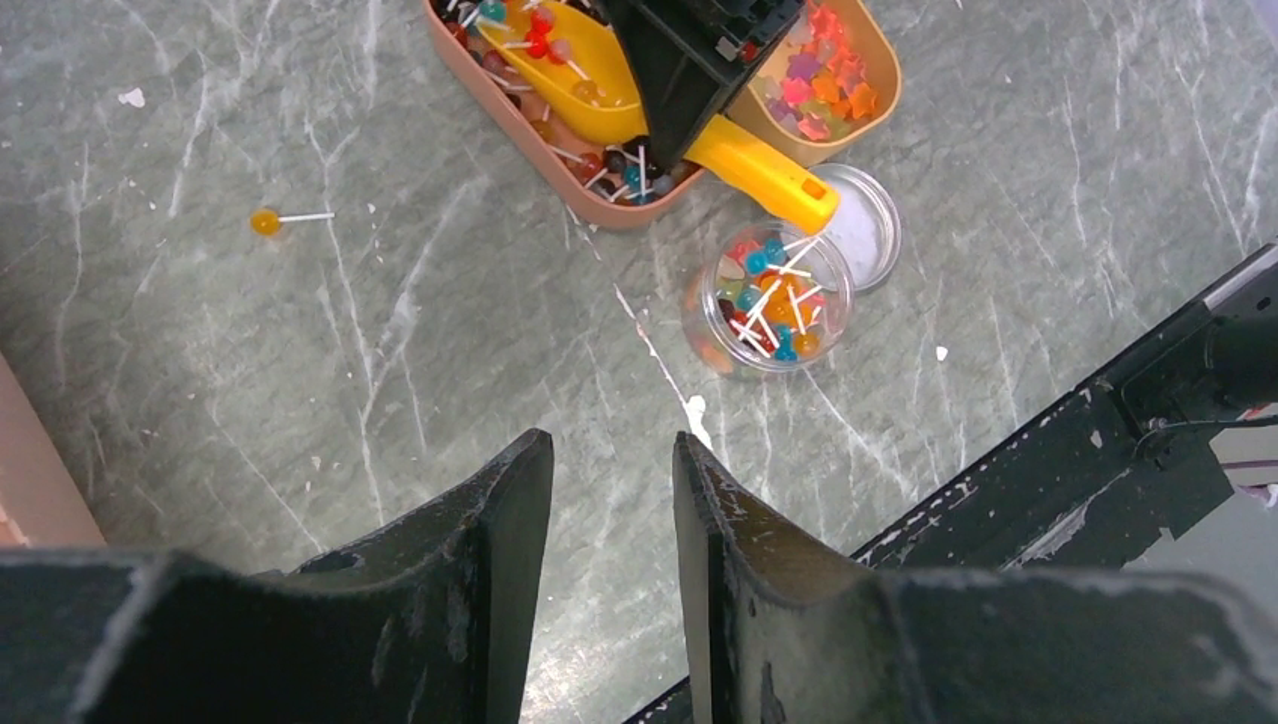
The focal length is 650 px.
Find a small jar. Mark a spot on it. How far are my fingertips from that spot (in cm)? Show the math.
Where the fingertips would meet: at (610, 442), depth: about 14.9 cm
Small jar: at (801, 275), depth: about 37.3 cm
Forward = object depth - fingertip depth = 37.3 - 14.9 = 22.4 cm
Right of the fingertips: about 10.0 cm
Down from the fingertips: about -7.0 cm
Total distance = sqrt(forward^2 + right^2 + down^2) = sqrt(22.4^2 + 10.0^2 + (-7.0)^2) = 25.5 cm
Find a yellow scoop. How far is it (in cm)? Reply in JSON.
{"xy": [752, 166], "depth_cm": 33.4}
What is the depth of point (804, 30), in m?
0.43
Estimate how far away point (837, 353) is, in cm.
41.7
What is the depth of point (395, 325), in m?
0.36
